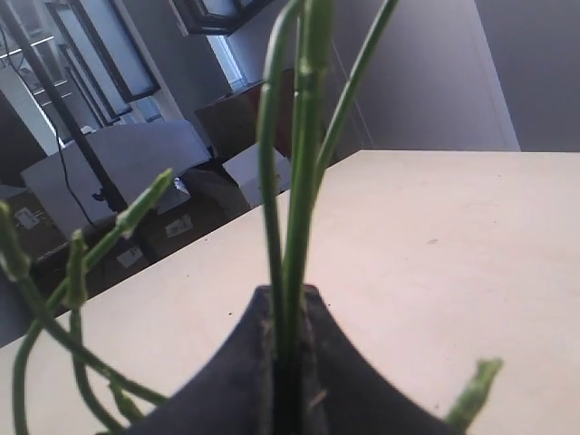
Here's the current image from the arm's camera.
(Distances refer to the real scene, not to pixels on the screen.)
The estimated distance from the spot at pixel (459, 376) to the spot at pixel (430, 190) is 310 mm.
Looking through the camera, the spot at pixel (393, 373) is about 296 mm away.
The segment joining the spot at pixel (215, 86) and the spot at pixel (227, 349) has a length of 2459 mm.
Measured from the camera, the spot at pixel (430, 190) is 551 mm away.
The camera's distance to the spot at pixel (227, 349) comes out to 84 mm.
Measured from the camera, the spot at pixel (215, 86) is 2426 mm away.
